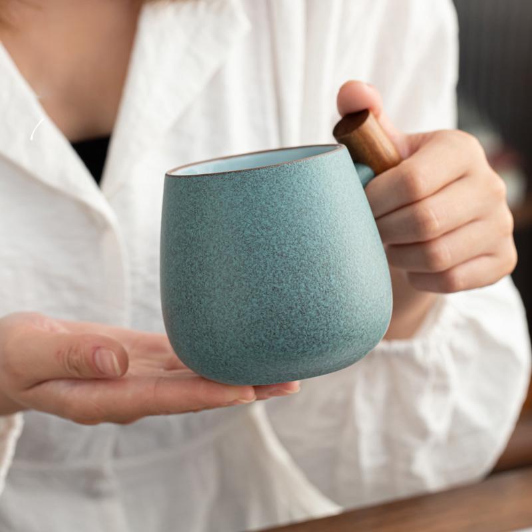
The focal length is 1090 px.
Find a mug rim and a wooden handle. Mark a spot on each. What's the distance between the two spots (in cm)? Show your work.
Mug rim: pixel (254, 168), depth ~ 43.5 cm
Wooden handle: pixel (367, 141), depth ~ 49.7 cm
Offset across the image ~ 5.4 cm
Depth offset = 49.7 - 43.5 = 6.2 cm
Straight-line distance = sqrt(offset across the image**2 + depth offset**2) = sqrt(5.4**2 + 6.2**2) = 8.2 cm
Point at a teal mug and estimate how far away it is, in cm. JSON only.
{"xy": [272, 266], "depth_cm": 43.7}
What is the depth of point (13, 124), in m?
0.623
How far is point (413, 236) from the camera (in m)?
0.518
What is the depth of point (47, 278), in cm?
66.8
